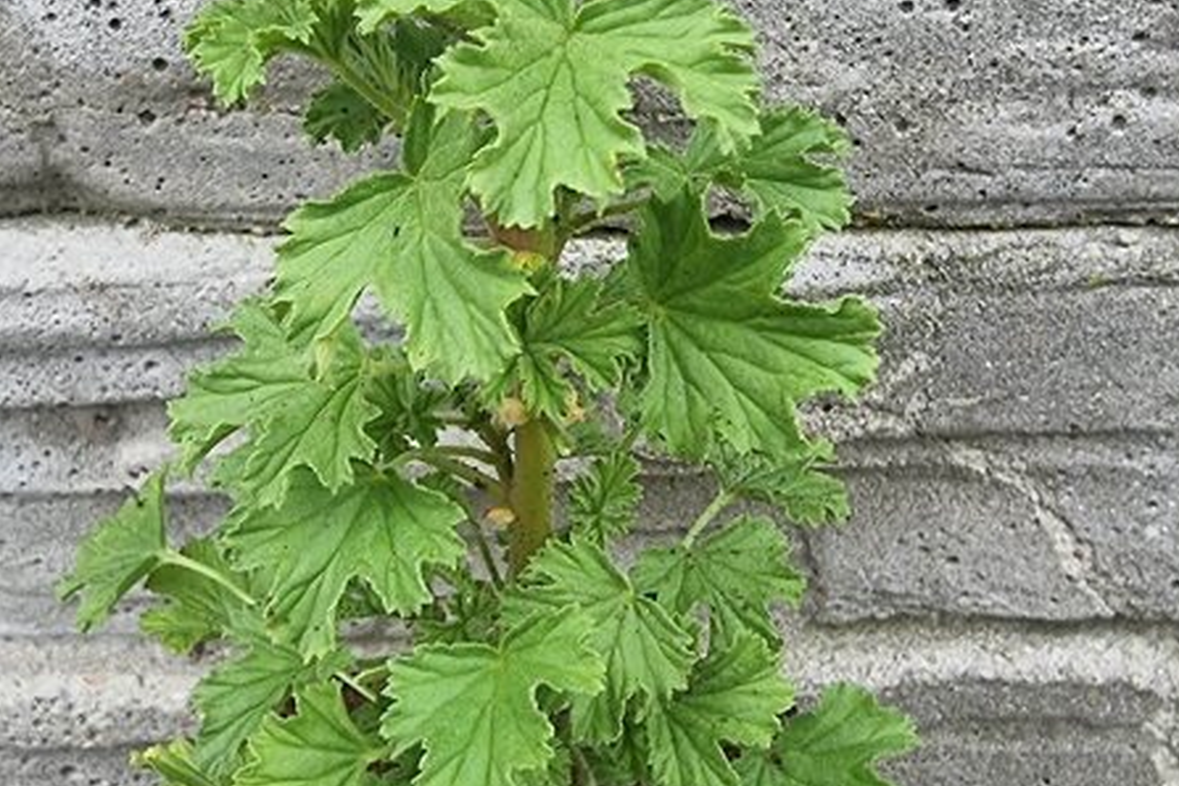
I need the width of the plant stalk at (x=531, y=491). (Unit: centimeters) Return JSON.
Answer:
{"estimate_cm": 0.7}
How far is the green leaf at (x=563, y=67) from where the picture was taken? (Unit: centimeters) Return JSON.
Answer:
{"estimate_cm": 28.6}
What does the green leaf at (x=563, y=67) measure lengthwise? (Unit: centimeters) Return JSON.
Answer:
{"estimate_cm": 5.1}
I'd like to know the distance between the plant stalk at (x=531, y=491) and the green leaf at (x=563, y=67). (Unit: centimeters) Return JSON.
Answer:
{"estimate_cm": 9.5}
